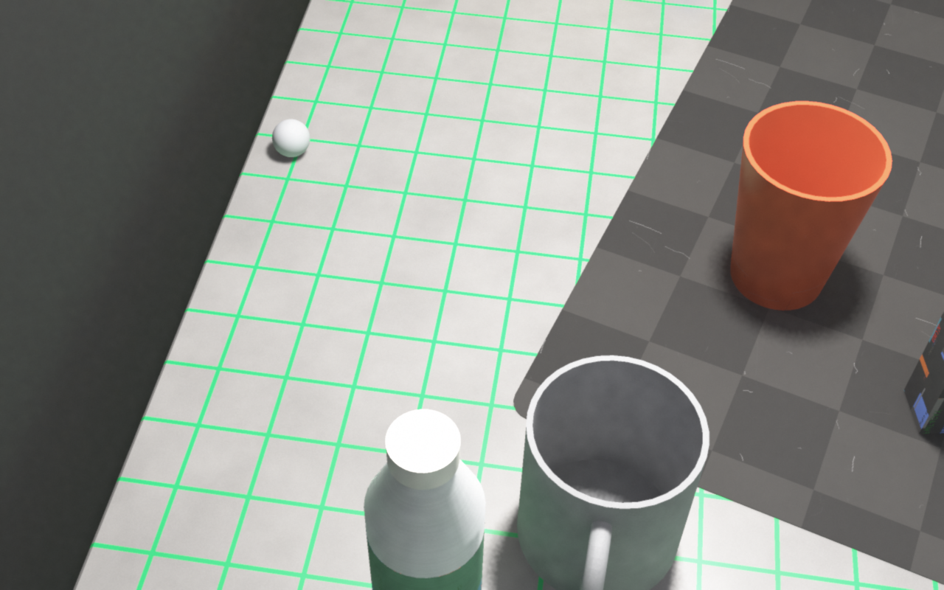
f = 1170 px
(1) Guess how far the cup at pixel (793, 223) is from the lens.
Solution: about 0.664 m
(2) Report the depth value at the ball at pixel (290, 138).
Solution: about 0.797 m
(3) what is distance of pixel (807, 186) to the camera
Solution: about 0.732 m
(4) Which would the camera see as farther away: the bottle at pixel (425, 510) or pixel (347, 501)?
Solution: pixel (347, 501)
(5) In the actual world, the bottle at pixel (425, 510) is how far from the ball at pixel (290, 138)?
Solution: about 0.387 m
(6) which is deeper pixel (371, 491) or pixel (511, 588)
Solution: pixel (511, 588)
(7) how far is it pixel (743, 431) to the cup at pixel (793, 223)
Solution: about 0.122 m
